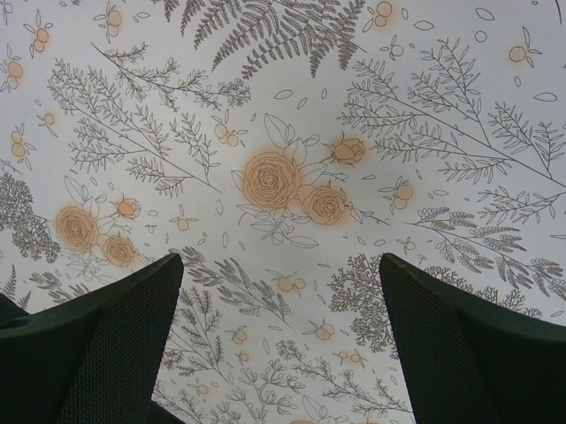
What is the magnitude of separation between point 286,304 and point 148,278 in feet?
0.54

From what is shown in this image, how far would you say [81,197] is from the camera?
0.904 ft

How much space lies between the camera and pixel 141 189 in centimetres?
26.3

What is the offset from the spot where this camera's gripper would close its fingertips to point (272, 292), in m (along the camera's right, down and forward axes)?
(-0.007, 0.039, 0.113)

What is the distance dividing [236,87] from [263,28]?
40mm

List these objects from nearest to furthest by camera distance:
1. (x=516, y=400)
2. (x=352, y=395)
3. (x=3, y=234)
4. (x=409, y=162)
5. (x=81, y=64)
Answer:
1. (x=516, y=400)
2. (x=409, y=162)
3. (x=81, y=64)
4. (x=352, y=395)
5. (x=3, y=234)

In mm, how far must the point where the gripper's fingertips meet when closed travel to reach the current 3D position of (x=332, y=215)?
97

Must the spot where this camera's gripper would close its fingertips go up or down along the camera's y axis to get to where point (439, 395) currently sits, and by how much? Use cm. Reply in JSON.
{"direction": "down", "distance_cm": 2.9}

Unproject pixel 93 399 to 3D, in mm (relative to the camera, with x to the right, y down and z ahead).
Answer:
(-44, 43, 80)

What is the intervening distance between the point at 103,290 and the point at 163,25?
0.649 ft

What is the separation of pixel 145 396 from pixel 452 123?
20.9 centimetres

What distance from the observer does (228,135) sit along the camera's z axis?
238 millimetres

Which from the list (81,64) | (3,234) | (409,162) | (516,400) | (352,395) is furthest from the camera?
(3,234)

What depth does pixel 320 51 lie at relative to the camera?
0.21m

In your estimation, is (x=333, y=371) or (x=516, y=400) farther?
(x=333, y=371)

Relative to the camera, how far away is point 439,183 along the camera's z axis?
0.22 metres

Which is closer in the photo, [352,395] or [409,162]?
[409,162]

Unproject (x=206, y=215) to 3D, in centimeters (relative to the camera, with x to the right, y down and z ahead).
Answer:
(-5.7, -0.1, 25.7)

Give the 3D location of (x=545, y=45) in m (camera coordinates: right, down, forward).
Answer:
(0.144, -0.094, 0.189)

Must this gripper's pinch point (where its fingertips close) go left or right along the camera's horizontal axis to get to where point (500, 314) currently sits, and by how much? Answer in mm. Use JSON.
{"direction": "right", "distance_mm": 54}

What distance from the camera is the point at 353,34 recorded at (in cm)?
20.7

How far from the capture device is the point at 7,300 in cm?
32.2

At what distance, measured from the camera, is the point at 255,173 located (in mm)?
241

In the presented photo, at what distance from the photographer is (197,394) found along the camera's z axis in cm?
30.2

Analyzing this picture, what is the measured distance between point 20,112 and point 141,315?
254mm

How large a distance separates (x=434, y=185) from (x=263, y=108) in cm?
12.1
